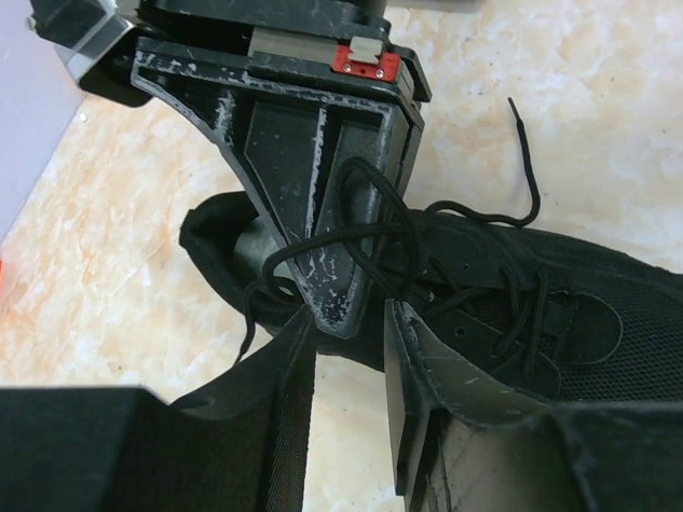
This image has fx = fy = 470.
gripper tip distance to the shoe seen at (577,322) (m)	0.096
